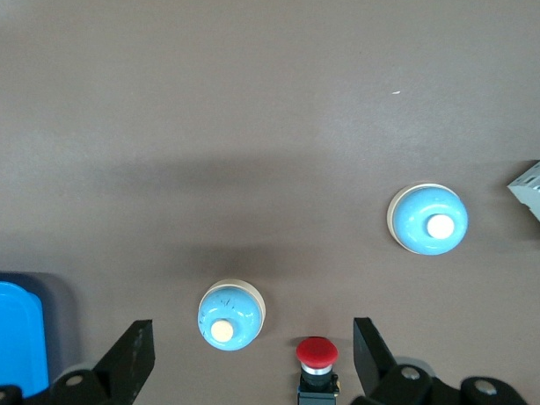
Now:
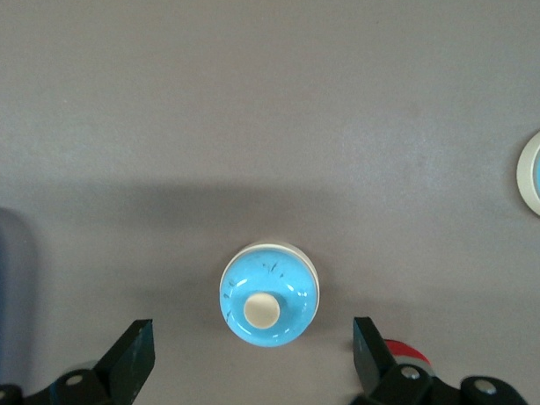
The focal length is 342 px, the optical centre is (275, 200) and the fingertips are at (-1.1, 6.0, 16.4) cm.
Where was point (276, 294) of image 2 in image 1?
[231, 319]
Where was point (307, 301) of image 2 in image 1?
[252, 320]
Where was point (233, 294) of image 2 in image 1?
[205, 321]
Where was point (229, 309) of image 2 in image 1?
[203, 330]
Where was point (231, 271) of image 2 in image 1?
[203, 305]
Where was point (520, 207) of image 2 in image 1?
[391, 240]
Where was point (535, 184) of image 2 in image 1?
[393, 227]
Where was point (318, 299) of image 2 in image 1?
[264, 314]
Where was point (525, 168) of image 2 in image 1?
[389, 216]
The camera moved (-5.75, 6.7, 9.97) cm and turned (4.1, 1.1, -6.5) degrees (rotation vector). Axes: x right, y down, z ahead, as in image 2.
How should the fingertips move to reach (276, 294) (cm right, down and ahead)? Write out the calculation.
Match in image 1: (231, 319)
Lens distortion: small
Corrected for the turn = (231, 319) rotated by (-4.1, -1.1, 6.5) degrees = (208, 341)
Disparity in x = 208 - 276 = -68 px
Pixels from centre = 208 - 275 = -67 px
Depth = (focal length × move right - pixels from centre × move ahead) / disparity = (342 × (-5.75) - (-67) × 9.97) / (-68) = (-1966.5 - (-667.99)) / (-68) = -1298.51 / (-68) = 19.1 cm
Right of the camera = (x - centre x) × depth / focal length = (276 - 275) × 19.1 / 342 = 0.1 cm
Down from the camera = (y - centre y) × depth / focal length = (294 - 200) × 19.1 / 342 = 5.2 cm
Offset = (right, down, depth) - fingertips = (0.1, 5.2, 19.1) - (-1.1, 6.0, 16.4) = (1.2, -0.8, 2.7) cm
Between the fingers? no
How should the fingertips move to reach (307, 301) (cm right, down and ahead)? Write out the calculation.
Match in image 1: (252, 320)
Lens distortion: small
Corrected for the turn = (252, 320) rotated by (-4.1, -1.1, 6.5) degrees = (229, 345)
Disparity in x = 229 - 307 = -78 px
Pixels from centre = 229 - 275 = -46 px
Depth = (focal length × move right - pixels from centre × move ahead) / disparity = (342 × (-5.75) - (-46) × 9.97) / (-78) = (-1966.5 - (-458.62)) / (-78) = -1507.88 / (-78) = 19.3 cm
Right of the camera = (x - centre x) × depth / focal length = (307 - 275) × 19.3 / 342 = 1.8 cm
Down from the camera = (y - centre y) × depth / focal length = (301 - 200) × 19.3 / 342 = 5.7 cm
Offset = (right, down, depth) - fingertips = (1.8, 5.7, 19.3) - (-1.1, 6.0, 16.4) = (2.9, -0.3, 2.9) cm
Between the fingers? no
